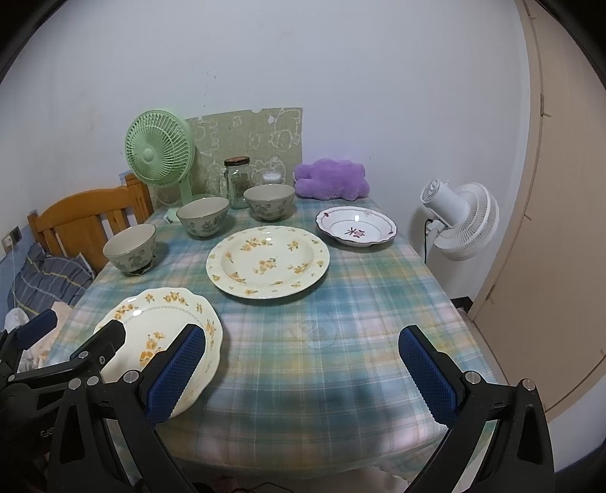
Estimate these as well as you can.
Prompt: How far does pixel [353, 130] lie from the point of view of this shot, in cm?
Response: 64.4cm

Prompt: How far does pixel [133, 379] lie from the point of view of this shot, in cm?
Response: 6.1cm

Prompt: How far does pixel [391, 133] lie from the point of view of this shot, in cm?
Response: 64.9cm

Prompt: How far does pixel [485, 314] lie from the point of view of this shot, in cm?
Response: 100.4cm

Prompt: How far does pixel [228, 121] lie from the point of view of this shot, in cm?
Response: 60.2cm

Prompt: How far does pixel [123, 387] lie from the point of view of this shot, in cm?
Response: 5.6cm

